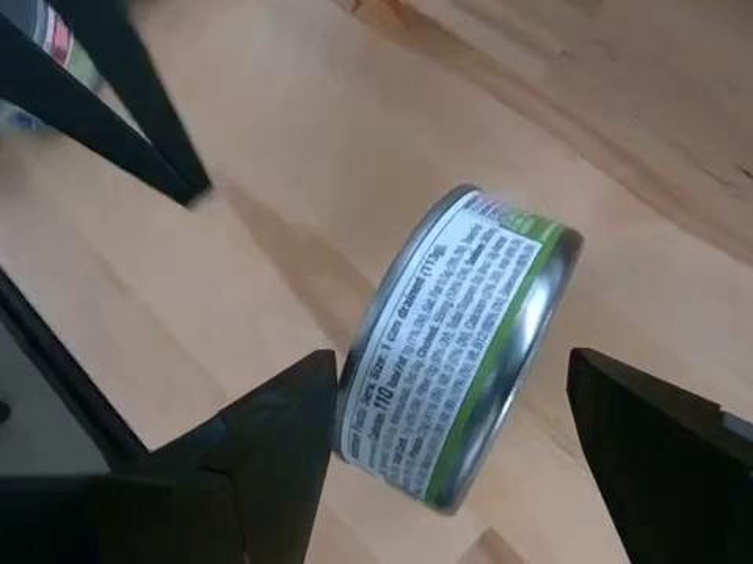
How far is the silver tin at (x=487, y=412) laterally from where the fingertips are? (Unit: inches) Leave out the unit. Count right as positive. Answer: 0.2
